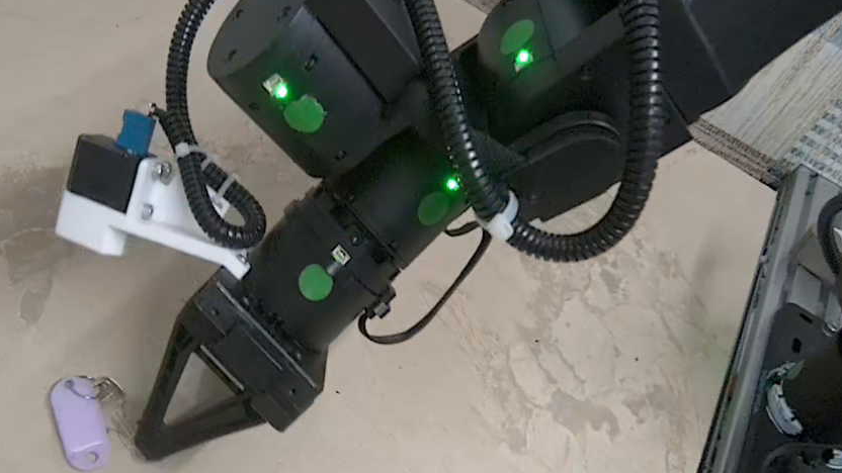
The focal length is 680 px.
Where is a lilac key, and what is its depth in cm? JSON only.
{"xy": [77, 397], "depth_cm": 35.7}
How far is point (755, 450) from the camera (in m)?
0.44
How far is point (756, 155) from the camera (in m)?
0.67
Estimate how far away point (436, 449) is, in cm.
39.3
